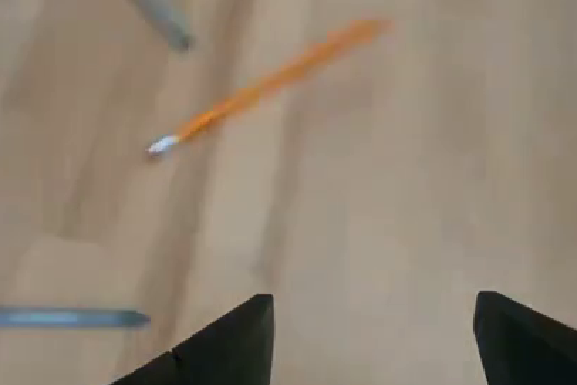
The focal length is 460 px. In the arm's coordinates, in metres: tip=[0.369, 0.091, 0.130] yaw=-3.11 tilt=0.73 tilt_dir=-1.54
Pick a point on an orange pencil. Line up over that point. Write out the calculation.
Orange pencil: at (363, 30)
Going straight down, the gripper lands at: (349, 365)
Gap right in the picture ~ 0.012 m
Gap up in the picture ~ 0.219 m
Picture right, in the arm's axes = (cos(yaw), sin(yaw)) = (cos(-3.11), sin(-3.11)) = (-1.000, -0.032)
Picture up, in the arm's axes = (-sin(yaw), cos(yaw)) = (0.032, -1.000)
Move = gap right * picture right + gap up * picture up = 0.012 * (-1.000, -0.032) + 0.219 * (0.032, -1.000) = (-0.005, -0.219) m
New position = tip + move = (0.369, 0.091) + (-0.005, -0.219) = (0.364, -0.128) m
Distance to move = sqrt((-0.005)**2 + (-0.219)**2) = 0.219 m
Already lined up (within 0.02 m)? 0.219 >= 0.02, so no
